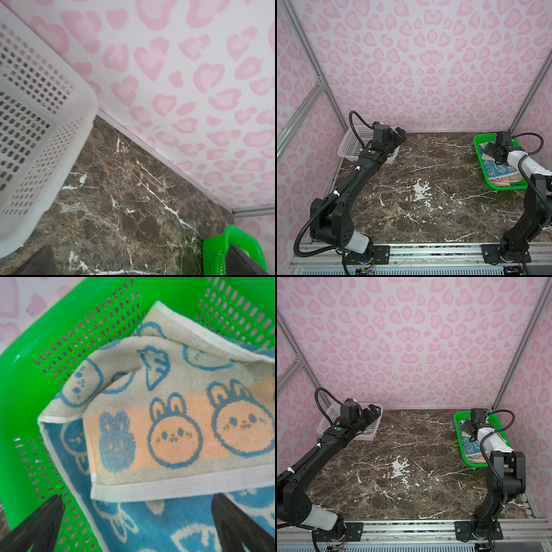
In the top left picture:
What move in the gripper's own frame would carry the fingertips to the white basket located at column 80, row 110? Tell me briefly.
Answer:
0.10 m left, 0.01 m up and 0.26 m forward in the gripper frame.
